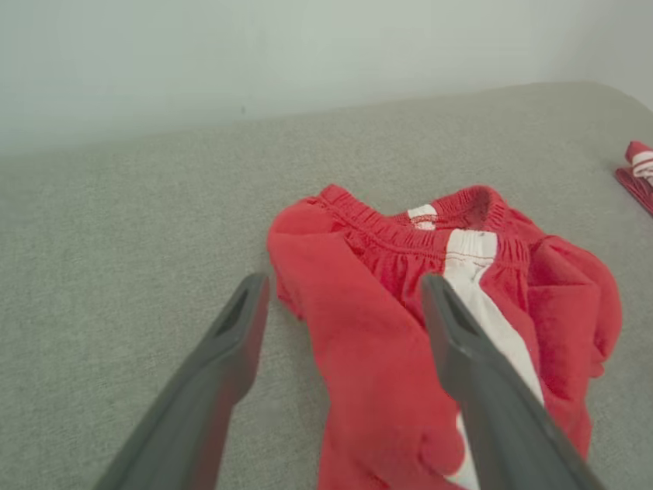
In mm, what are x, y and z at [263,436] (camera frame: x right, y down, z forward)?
(-33, 100, 190)

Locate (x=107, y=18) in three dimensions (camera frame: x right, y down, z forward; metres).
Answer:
(-0.229, -0.238, 0.408)

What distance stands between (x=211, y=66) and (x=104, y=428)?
1.441 ft

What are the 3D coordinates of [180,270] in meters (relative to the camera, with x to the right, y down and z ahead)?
(-0.094, 0.017, 0.245)

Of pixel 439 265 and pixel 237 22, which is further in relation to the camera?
pixel 237 22

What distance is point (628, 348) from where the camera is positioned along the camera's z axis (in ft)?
0.824

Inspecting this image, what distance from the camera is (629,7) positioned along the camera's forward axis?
2.235ft

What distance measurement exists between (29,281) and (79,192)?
0.083m

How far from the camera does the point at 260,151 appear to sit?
1.118ft

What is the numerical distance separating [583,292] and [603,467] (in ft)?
0.350

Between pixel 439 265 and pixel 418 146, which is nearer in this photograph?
pixel 439 265

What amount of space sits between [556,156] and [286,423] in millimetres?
364

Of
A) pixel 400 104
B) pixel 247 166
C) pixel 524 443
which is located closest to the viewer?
pixel 524 443

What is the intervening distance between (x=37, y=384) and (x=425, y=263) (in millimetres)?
220

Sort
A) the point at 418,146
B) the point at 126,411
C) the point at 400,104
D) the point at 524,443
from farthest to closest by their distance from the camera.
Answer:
the point at 400,104, the point at 418,146, the point at 126,411, the point at 524,443

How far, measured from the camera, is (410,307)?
0.663 ft

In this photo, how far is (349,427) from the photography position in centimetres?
16.2

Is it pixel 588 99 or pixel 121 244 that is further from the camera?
pixel 588 99

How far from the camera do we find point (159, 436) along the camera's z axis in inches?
2.41

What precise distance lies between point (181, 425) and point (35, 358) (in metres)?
0.194

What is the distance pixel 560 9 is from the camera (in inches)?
24.86

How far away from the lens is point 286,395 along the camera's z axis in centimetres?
20.4

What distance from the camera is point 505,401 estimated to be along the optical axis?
68 mm
